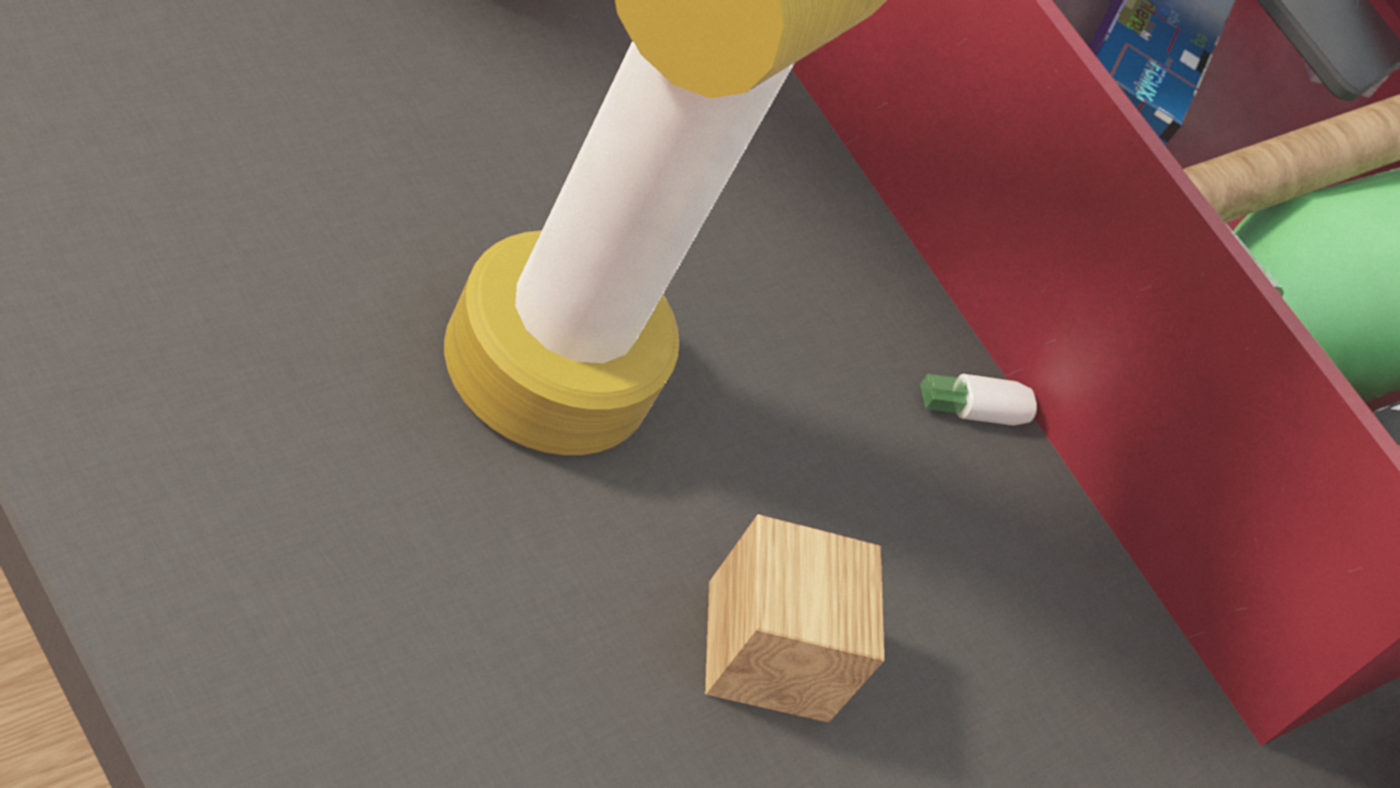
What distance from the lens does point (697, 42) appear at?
532mm

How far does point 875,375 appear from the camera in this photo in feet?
2.446

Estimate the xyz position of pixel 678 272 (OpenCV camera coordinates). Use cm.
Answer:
(-0.8, -4.5, 73.9)

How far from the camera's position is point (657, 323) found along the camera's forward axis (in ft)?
2.202

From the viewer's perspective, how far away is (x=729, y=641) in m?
0.622

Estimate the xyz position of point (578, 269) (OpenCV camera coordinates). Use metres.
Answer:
(-0.038, -0.039, 0.619)

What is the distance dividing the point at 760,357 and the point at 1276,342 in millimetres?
183

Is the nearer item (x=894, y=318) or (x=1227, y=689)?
(x=1227, y=689)

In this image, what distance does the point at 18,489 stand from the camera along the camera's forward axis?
1.920 feet

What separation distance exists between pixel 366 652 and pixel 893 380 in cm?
24.5

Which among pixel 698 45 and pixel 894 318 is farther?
pixel 894 318

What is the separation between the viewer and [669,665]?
2.079 ft

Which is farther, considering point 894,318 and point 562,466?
point 894,318

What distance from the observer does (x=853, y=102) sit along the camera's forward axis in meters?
0.808

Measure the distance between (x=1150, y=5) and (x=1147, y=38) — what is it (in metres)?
0.025

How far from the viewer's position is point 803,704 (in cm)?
63.5

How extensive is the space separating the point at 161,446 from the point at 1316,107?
1.979 feet
